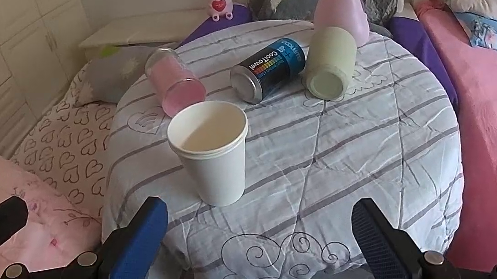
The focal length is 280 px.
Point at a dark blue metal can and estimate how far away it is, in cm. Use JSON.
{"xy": [267, 69], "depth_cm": 38.6}
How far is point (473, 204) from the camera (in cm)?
47.2
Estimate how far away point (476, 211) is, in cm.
45.6
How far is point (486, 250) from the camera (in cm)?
37.7
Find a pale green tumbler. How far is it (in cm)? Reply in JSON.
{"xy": [331, 65], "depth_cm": 36.3}
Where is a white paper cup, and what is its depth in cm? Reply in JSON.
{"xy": [213, 150], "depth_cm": 22.4}
